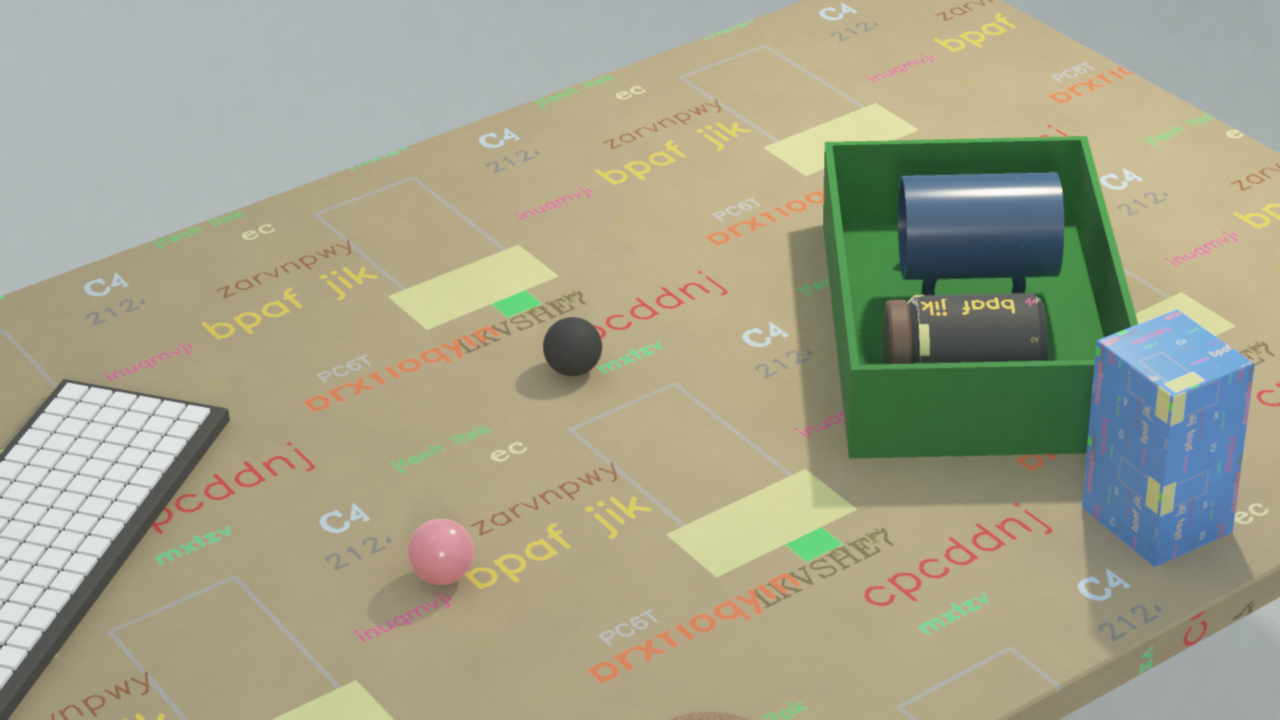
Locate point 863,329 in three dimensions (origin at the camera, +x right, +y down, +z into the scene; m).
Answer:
(0.164, -0.022, 1.993)

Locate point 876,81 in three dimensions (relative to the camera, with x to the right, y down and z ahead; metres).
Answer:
(0.200, -0.235, 2.298)

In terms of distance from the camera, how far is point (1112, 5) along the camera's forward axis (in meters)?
3.791

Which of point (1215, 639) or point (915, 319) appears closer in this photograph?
point (915, 319)

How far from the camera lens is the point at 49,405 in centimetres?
191.5

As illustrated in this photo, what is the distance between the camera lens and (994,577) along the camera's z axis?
1.764 meters

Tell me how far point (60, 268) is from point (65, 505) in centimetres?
153.0

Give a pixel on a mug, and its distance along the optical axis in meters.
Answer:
(980, 227), 1.933 meters

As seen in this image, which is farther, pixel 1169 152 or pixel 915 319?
pixel 1169 152

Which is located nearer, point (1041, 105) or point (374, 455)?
point (374, 455)

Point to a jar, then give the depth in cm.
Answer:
[965, 329], 187.6 cm

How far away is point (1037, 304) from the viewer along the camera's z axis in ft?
6.192

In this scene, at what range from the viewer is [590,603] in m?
1.752

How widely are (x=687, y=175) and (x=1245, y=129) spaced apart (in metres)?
1.527

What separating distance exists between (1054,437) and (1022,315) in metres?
0.088

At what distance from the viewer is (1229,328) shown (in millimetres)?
1989

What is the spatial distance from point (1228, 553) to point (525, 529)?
0.463m

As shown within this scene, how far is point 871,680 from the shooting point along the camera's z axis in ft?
5.532

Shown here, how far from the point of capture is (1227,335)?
1.981 m
